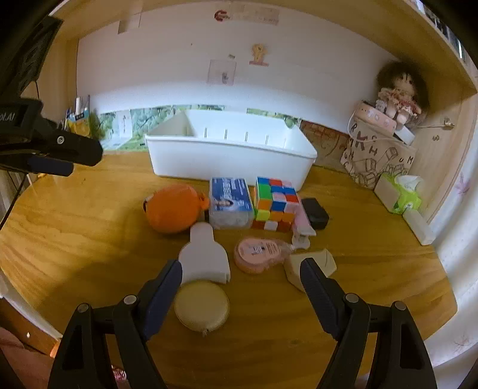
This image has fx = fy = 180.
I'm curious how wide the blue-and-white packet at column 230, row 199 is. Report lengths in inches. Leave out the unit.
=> 2.3
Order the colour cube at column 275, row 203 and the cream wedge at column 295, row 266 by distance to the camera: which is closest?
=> cream wedge
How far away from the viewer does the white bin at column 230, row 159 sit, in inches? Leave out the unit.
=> 11.8
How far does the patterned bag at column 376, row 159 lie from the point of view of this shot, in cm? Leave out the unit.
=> 36.5
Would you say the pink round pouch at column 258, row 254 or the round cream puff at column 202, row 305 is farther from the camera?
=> pink round pouch
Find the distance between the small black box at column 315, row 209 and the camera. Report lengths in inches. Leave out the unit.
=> 10.8
